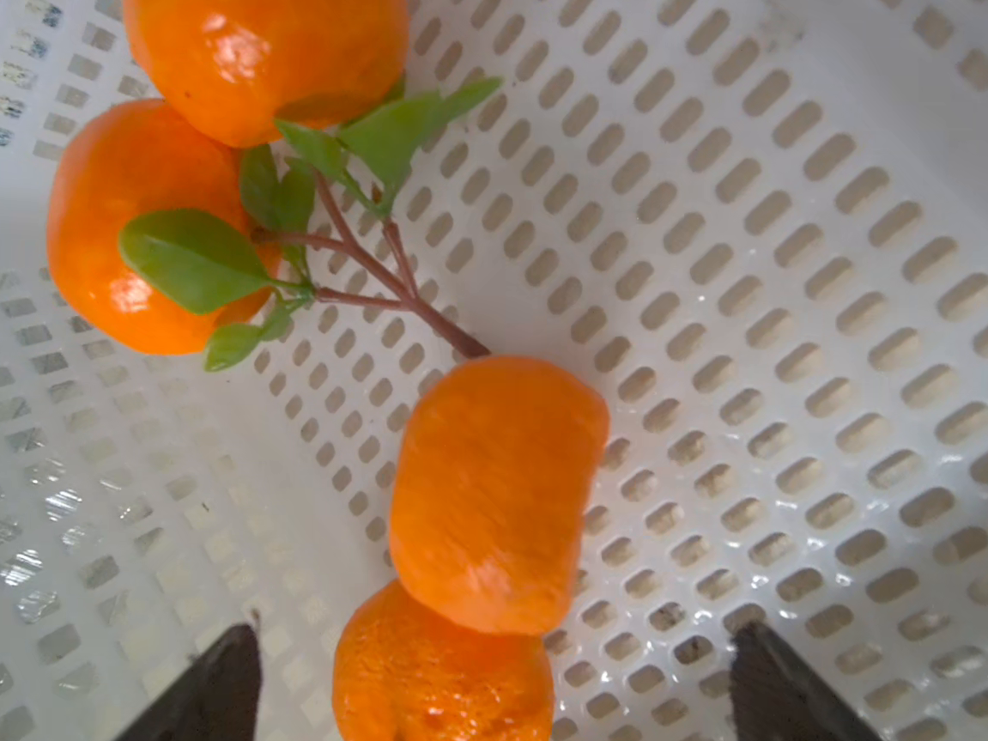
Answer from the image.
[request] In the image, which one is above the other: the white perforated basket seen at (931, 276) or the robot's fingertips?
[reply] The white perforated basket seen at (931, 276).
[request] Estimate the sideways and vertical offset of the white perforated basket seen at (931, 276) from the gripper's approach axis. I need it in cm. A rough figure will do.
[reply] Right: 9 cm and up: 4 cm.
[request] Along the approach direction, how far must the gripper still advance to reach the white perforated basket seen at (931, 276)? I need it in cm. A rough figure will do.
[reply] 6 cm.
